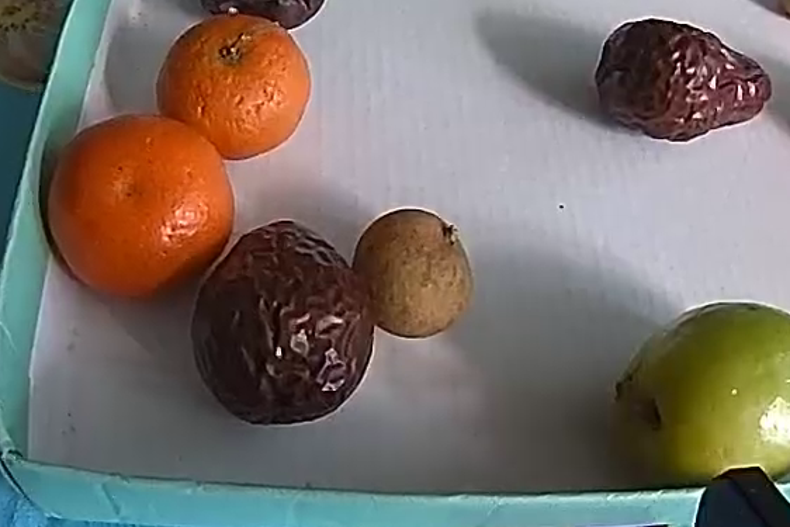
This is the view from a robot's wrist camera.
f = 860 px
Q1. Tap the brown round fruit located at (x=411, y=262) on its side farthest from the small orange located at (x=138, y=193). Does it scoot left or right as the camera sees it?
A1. Left

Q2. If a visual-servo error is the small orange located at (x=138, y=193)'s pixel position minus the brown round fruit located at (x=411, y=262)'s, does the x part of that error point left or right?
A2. Left

